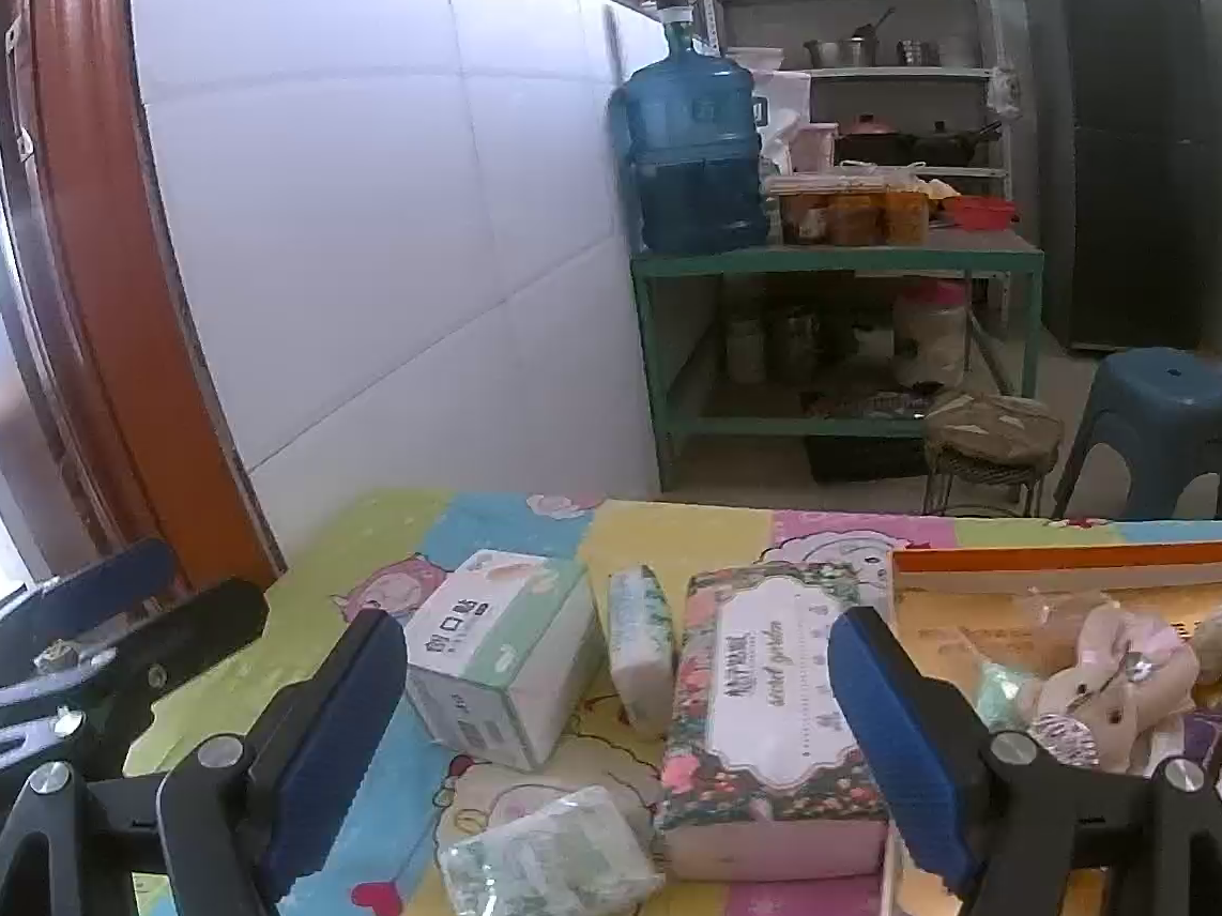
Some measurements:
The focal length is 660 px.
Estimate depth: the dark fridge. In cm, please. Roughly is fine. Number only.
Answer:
147
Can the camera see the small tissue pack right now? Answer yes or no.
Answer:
Yes.
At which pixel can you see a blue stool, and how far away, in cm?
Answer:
(1154, 427), 80 cm
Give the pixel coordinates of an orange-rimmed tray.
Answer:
(1101, 560)
